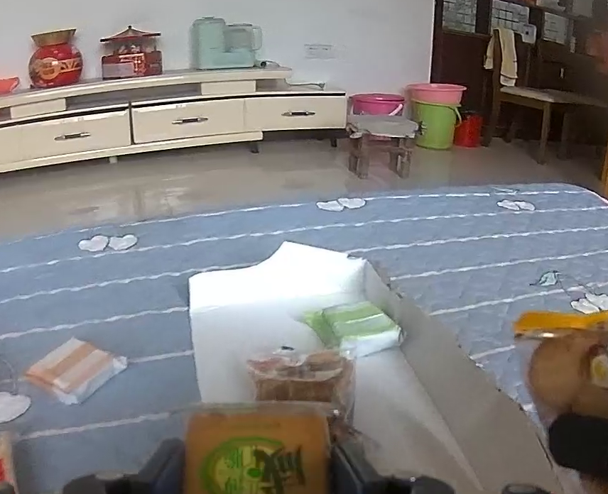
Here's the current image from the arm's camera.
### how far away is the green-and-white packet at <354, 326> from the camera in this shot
42.5 cm

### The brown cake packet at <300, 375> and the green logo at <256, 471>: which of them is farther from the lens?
The brown cake packet

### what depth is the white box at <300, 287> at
49.7 cm

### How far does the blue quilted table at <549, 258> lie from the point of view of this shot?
62.0 cm

